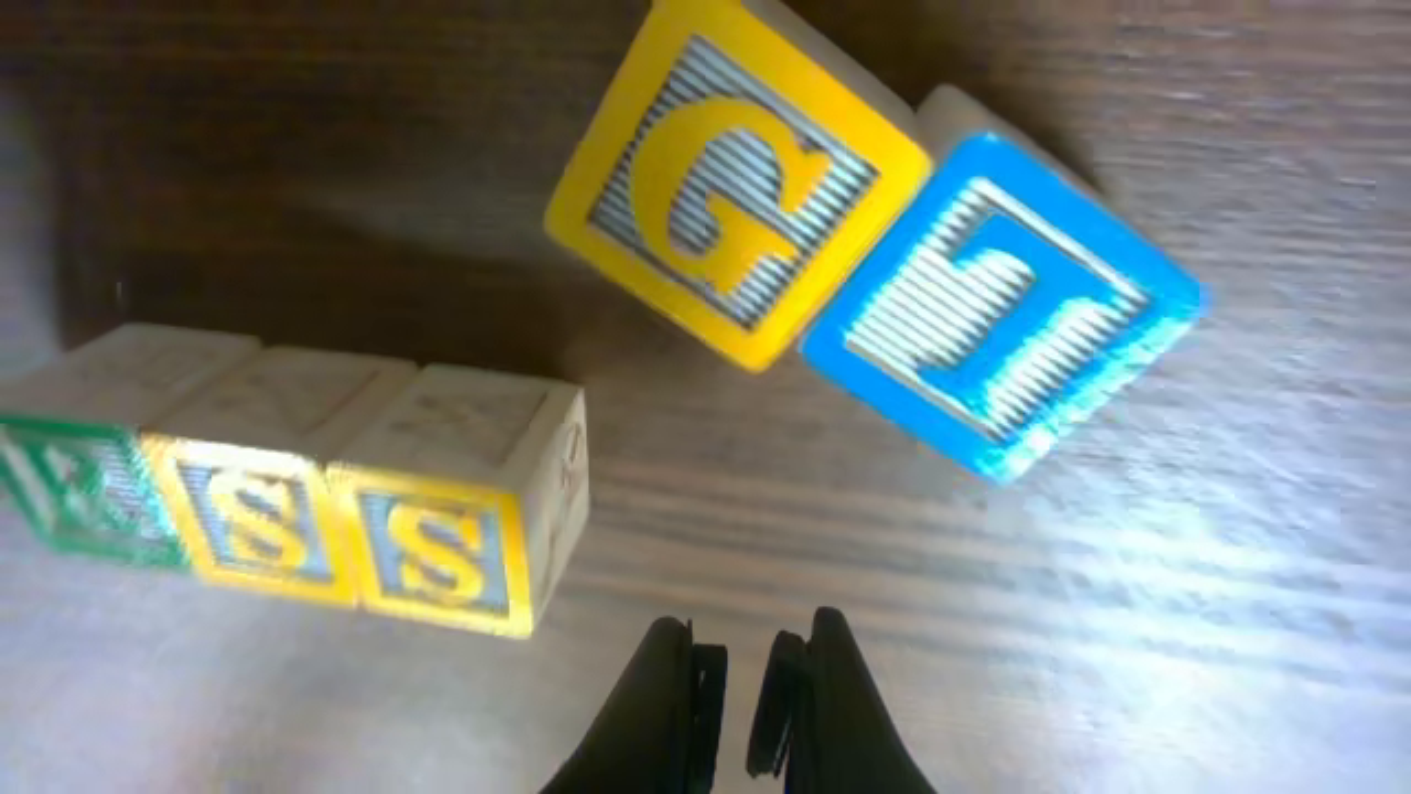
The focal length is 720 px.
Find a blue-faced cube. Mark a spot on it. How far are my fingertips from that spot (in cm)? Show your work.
Where the fingertips would meet: at (697, 658), depth ≈ 9.5 cm
Blue-faced cube: at (1010, 305), depth ≈ 7.3 cm
Forward = object depth - fingertip depth = 7.3 - 9.5 = -2.2 cm
Right of the fingertips ≈ 3.2 cm
Down from the fingertips ≈ -4.4 cm
Total distance = √(forward² + right² + down²) = √((-2.2)² + 3.2² + (-4.4)²) = 5.9 cm
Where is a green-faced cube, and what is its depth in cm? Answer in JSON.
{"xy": [80, 409], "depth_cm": 10.9}
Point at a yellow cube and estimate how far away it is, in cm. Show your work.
Pixel: (746, 173)
Edges: (614, 84), (860, 254)
Apparent span = √((860 - 614)² + (254 - 84)²) = 299 px
Real span ≈ 3.0 cm
Distance = focal length · real span / apparent span = 720 · 3.0 / 299 = 7.2 cm
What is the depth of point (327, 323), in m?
0.127
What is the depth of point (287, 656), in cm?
18.4
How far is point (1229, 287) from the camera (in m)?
0.097
